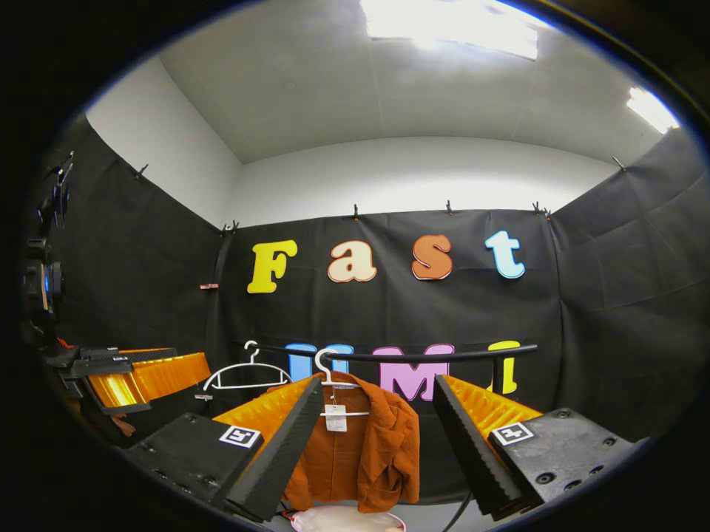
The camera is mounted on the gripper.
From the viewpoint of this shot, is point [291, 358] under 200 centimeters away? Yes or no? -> Yes
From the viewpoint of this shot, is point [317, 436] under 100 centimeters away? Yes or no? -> Yes
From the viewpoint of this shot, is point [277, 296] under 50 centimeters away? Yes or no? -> No
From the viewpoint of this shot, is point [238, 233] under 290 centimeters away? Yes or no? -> Yes
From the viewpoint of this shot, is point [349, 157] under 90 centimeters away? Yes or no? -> No
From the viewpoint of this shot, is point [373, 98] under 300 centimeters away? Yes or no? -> Yes
